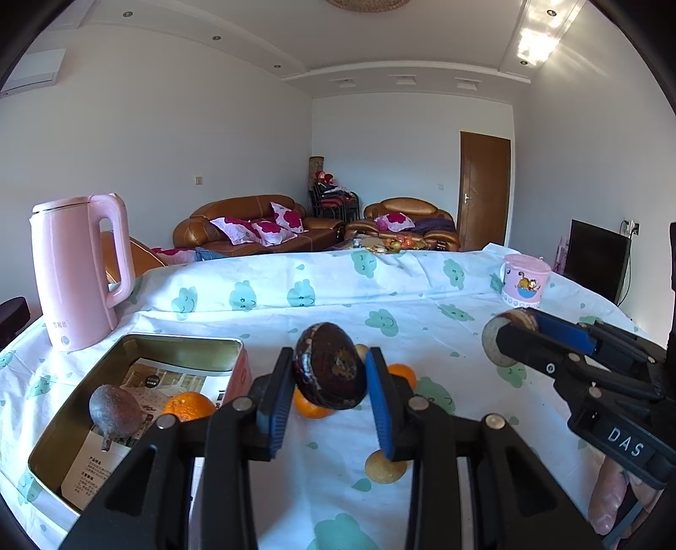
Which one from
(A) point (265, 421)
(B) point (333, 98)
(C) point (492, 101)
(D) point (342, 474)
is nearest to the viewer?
(A) point (265, 421)

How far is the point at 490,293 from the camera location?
44.4cm

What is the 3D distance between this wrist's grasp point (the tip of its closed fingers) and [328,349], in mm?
24

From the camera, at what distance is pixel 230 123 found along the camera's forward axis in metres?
2.472

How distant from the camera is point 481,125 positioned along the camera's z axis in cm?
304.8

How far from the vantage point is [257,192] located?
3.201 meters

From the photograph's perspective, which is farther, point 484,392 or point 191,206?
point 191,206

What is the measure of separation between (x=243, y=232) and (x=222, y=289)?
193.3 cm

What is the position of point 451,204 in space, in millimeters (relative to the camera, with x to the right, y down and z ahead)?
(1950, -1370, 3716)

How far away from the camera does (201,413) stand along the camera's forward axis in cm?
15.3

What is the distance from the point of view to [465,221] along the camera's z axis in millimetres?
3720

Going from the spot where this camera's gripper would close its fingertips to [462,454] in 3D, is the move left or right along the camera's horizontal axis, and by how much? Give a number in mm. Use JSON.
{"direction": "right", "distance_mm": 42}

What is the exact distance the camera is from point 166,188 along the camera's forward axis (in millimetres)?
1972

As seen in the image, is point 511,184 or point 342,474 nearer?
point 342,474

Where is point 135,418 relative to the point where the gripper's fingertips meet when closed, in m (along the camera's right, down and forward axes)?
(-0.156, 0.068, 0.013)

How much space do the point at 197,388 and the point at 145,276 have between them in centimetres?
26.9

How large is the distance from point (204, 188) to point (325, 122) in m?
2.798

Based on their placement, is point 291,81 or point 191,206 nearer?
point 191,206

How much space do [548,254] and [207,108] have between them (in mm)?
4386

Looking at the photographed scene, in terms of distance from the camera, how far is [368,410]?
207 millimetres

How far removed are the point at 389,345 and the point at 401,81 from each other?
4.331 meters

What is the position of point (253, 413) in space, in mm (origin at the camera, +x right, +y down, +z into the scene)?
(-25, 40, 74)

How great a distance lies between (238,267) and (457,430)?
395mm

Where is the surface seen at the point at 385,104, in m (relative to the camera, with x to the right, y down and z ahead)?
(0.942, -3.159, 3.518)

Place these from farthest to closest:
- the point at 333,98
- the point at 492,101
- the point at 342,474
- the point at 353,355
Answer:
the point at 333,98 > the point at 492,101 > the point at 342,474 > the point at 353,355

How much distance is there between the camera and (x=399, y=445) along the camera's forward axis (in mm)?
64

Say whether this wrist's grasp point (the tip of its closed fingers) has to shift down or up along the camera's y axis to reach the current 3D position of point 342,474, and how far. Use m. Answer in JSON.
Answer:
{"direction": "down", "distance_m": 0.095}
